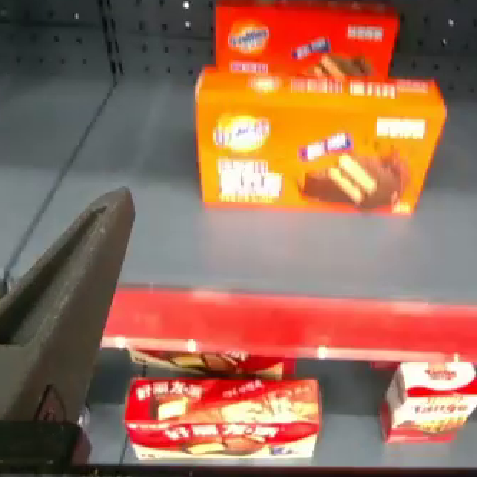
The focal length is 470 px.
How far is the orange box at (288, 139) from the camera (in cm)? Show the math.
True span ≈ 17.7 cm
Edge pixels: (198, 135), (434, 148)
Span in pixels = √((434 - 198)² + (148 - 135)²) = 236 px
Depth = focal length × true span / span in pixels = 470 × 17.7 / 236 = 35.2 cm
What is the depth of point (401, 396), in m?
0.58
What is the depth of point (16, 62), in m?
0.53
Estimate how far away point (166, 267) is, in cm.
34.4
